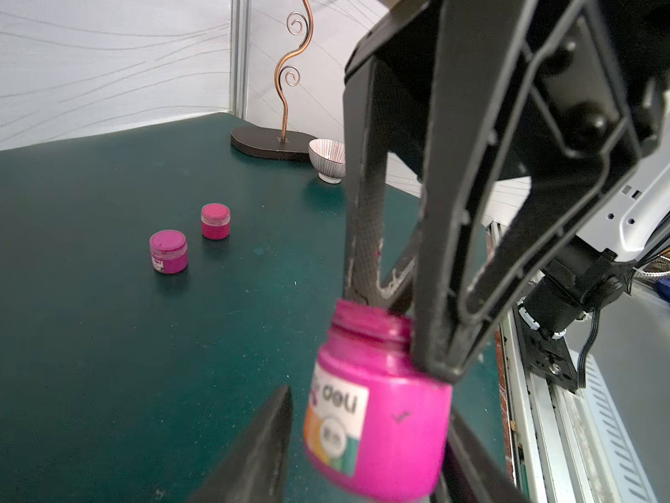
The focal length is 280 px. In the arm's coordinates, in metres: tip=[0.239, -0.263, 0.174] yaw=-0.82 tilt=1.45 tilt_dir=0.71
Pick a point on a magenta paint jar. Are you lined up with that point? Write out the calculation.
Magenta paint jar: pixel (377, 413)
Where the gripper would land if lowered vertically: (360, 402)
Offset right in the picture ≈ -0.005 m, ignoring height (the point only appears right of the landing spot because of the viewpoint)
Offset up in the picture ≈ -0.020 m
Picture right, in the arm's axes = (cos(yaw), sin(yaw)) = (cos(-0.82), sin(-0.82)) = (0.682, -0.731)
Picture up, in the arm's axes = (-sin(yaw), cos(yaw)) = (0.731, 0.682)
Move = offset right × picture right + offset up × picture up = -0.005 × (0.682, -0.731) + (-0.020) × (0.731, 0.682) = (-0.018, -0.010) m
Goal = tip + move = (0.239, -0.263) + (-0.018, -0.010) = (0.221, -0.273) m
Distance to move = √((-0.018)² + (-0.010)²) = 0.021 m
Lined up (within 0.02 m)? 0.021 ≥ 0.02, so no
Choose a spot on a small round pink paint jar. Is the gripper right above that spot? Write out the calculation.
Small round pink paint jar: pixel (167, 242)
Where the gripper would land if lowered vertically: (360, 402)
Offset right in the picture ≈ -0.177 m
Offset up in the picture ≈ 0.197 m
Picture right, in the arm's axes = (cos(yaw), sin(yaw)) = (cos(-0.82), sin(-0.82)) = (0.682, -0.731)
Picture up, in the arm's axes = (-sin(yaw), cos(yaw)) = (0.731, 0.682)
Move = offset right × picture right + offset up × picture up = -0.177 × (0.682, -0.731) + 0.197 × (0.731, 0.682) = (0.023, 0.264) m
Goal = tip + move = (0.239, -0.263) + (0.023, 0.264) = (0.262, 0.001) m
Distance to move = √(0.023² + 0.264²) = 0.265 m
Lined up (within 0.02 m)? 0.265 ≥ 0.02, so no
